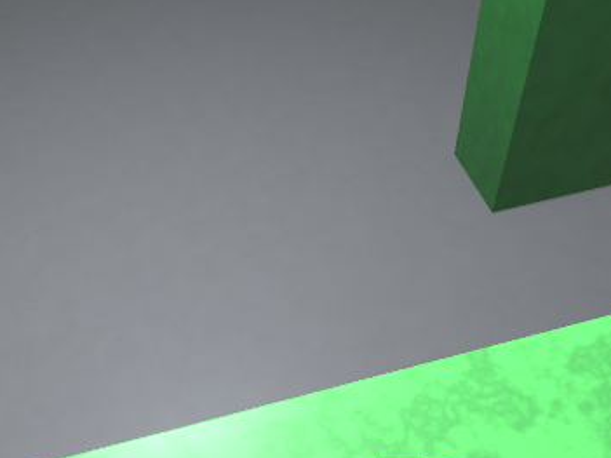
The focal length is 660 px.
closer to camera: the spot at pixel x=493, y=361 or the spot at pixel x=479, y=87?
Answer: the spot at pixel x=493, y=361
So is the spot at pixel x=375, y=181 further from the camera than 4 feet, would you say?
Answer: yes
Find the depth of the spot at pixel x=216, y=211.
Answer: 6.6 feet
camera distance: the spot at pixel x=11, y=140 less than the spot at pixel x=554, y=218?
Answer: no
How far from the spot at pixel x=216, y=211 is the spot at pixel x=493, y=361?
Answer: 5.1 feet
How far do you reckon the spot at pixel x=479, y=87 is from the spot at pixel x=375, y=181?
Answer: 1.3 feet
